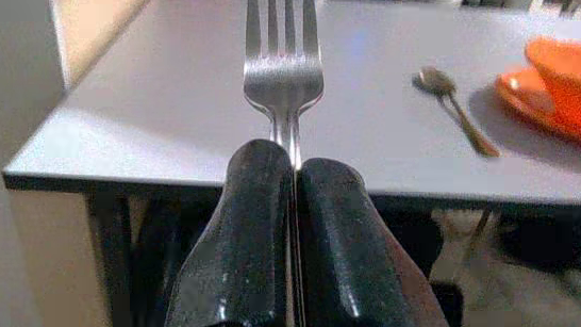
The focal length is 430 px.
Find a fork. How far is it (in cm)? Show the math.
Position in the image: (283, 79)
Opposite edges: (245, 60), (320, 60)
Span in pixels = 320 - 245 = 75 px
True span ≈ 2.3 cm
Distance = focal length * true span / span in pixels = 430 * 2.3 / 75 = 13.2 cm
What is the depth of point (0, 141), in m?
0.440
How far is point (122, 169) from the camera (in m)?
0.317
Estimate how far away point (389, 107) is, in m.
0.438
